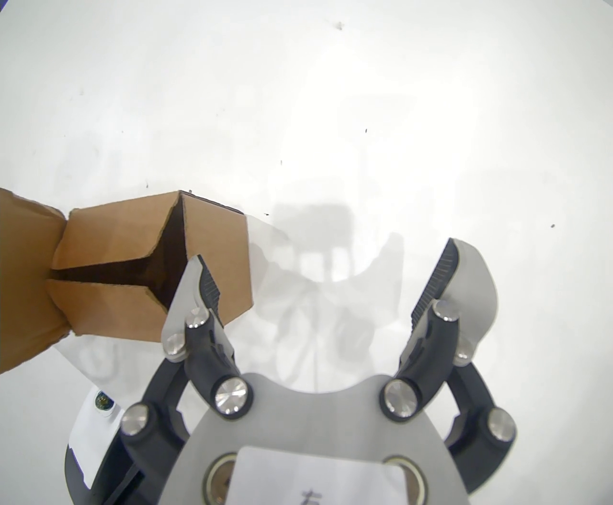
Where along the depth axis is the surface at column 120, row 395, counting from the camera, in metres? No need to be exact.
Roughly 0.20 m from the viewpoint.
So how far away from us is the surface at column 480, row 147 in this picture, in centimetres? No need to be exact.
18 cm, roughly.
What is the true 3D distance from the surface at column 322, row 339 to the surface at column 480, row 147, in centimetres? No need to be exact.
About 20 cm apart.
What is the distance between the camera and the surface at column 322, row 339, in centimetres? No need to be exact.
Around 19 cm.
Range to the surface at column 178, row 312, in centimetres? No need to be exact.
Roughly 8 cm.
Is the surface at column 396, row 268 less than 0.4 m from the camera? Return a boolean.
True
